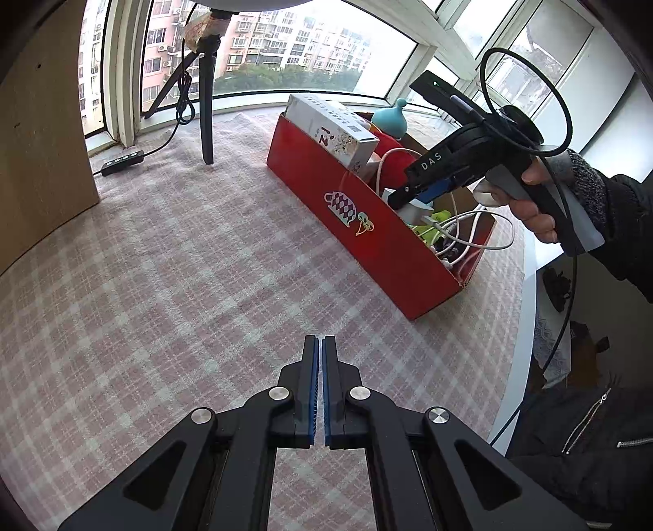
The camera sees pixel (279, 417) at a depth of 3 in.
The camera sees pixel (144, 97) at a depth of 10 in.
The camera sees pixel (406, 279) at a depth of 10 in.
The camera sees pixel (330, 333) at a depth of 10 in.
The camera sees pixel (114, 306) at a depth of 7 in.
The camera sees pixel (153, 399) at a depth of 6 in.
